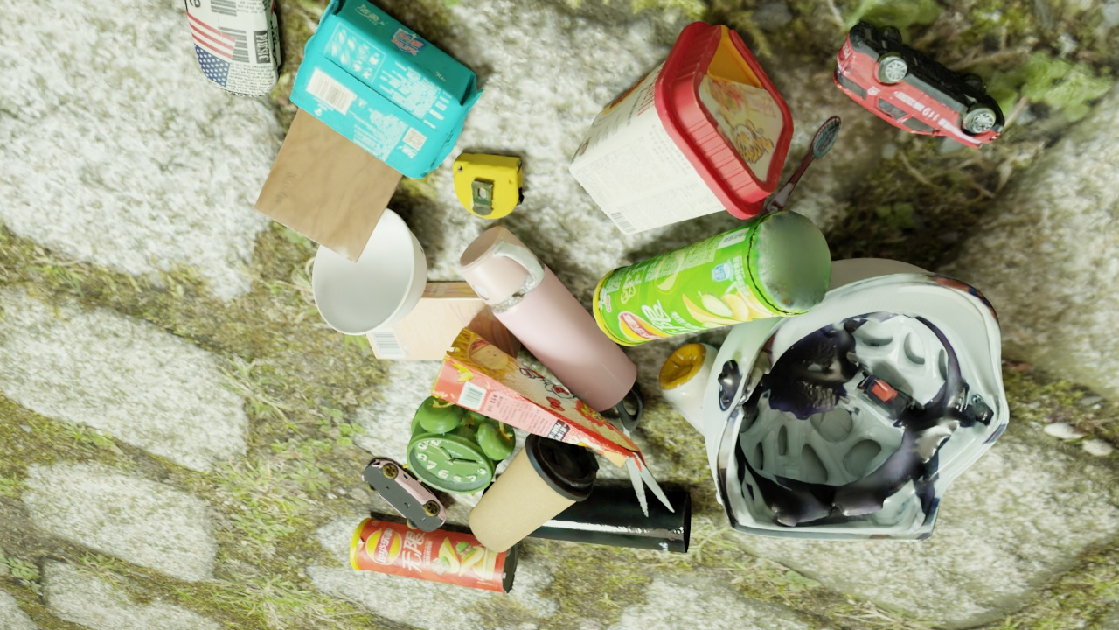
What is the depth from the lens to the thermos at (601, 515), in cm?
95.2
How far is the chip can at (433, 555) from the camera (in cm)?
107.8
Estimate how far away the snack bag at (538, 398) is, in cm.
75.5
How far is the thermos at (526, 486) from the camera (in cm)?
88.4
